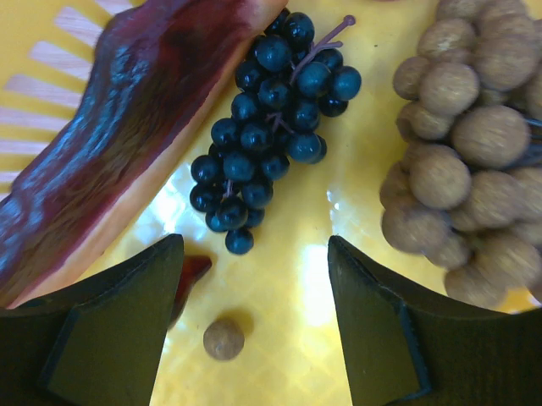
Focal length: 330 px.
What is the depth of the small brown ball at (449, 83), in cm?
13.3
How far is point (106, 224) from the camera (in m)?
0.204
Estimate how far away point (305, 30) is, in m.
0.176
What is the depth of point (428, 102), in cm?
14.1
